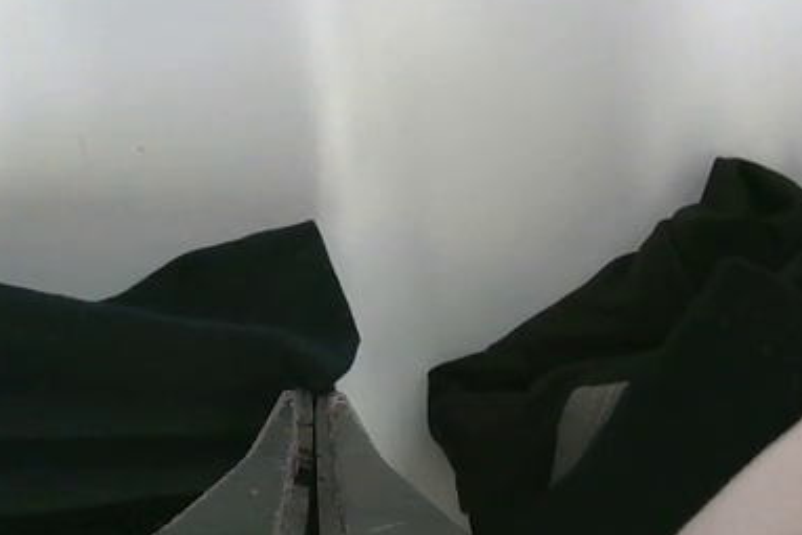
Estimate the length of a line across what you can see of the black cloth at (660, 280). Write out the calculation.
Real span: about 12.5 cm
Edge pixels: (456, 474), (775, 172)
Apparent span = sqrt((775 - 456)^2 + (474 - 172)^2) = 439 px
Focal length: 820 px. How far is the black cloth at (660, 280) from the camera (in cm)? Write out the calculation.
Distance = focal length * real span / apparent span = 820 * 12.5 / 439 = 23.3 cm
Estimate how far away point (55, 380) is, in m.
0.236
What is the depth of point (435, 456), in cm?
25.7
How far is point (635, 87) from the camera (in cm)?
24.6
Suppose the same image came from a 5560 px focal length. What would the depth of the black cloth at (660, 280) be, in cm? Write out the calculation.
Distance = focal length * real span / apparent span = 5560 * 12.5 / 439 = 158.3 cm
